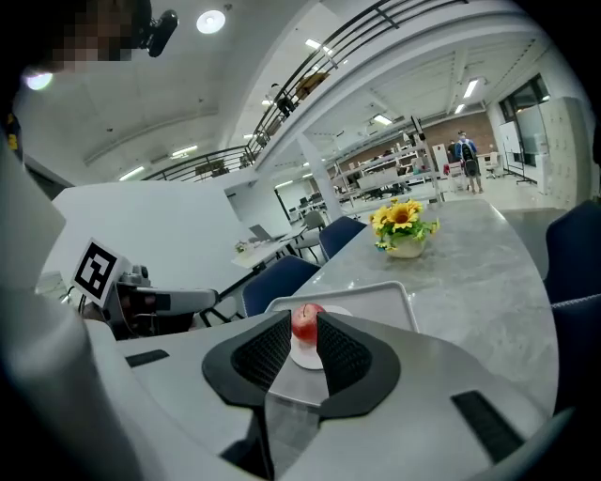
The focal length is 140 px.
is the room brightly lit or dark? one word bright
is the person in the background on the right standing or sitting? standing up
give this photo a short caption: gripper reaching for a fruit on a table
Is point (398,154) less than 360 centimetres out from the lens? yes
Which sits further from the lens, point (279,135) or the apple at (306,323)? Point (279,135), it's more distant.
What's the distance from my viewpoint to point (329,287)? Round it. Looks like 44 centimetres.
